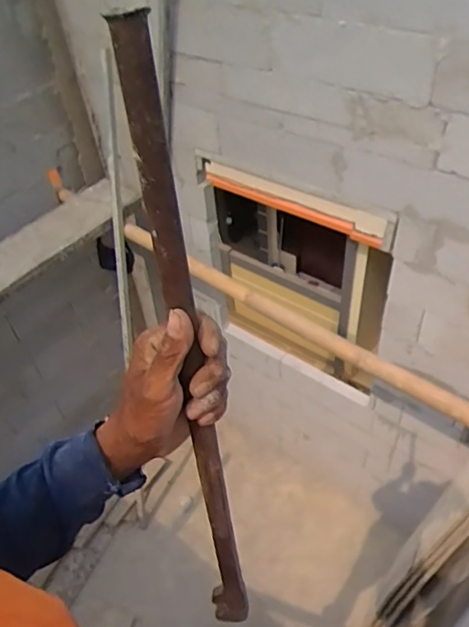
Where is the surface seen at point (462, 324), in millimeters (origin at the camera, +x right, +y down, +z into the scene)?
(946, 45, 2175)

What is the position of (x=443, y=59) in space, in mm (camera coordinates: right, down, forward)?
(621, -755, 1559)

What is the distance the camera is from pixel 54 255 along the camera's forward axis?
245.5cm

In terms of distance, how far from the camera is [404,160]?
187.7 cm

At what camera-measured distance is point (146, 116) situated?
309 mm

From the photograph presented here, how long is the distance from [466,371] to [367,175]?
954 mm

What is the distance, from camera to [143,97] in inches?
12.04

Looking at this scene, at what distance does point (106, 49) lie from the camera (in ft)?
7.343

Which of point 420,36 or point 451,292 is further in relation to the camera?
point 451,292

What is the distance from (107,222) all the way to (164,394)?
2375 mm

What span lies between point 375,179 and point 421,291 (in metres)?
0.554

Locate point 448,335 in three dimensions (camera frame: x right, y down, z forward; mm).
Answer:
(928, 97, 2266)

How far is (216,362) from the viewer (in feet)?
1.317

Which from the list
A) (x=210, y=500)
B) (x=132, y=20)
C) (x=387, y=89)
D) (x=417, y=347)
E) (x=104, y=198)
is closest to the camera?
(x=132, y=20)

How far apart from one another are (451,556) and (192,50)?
2251mm

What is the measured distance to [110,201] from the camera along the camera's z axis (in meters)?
2.598

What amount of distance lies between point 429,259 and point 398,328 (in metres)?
0.439

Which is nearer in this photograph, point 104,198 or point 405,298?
point 405,298

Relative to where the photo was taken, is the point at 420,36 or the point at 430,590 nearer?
the point at 420,36

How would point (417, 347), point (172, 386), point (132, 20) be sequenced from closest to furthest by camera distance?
point (132, 20) → point (172, 386) → point (417, 347)

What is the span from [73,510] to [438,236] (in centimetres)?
189.5

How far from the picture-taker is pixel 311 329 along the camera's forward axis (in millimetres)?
2270

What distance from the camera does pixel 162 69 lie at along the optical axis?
239.4 cm
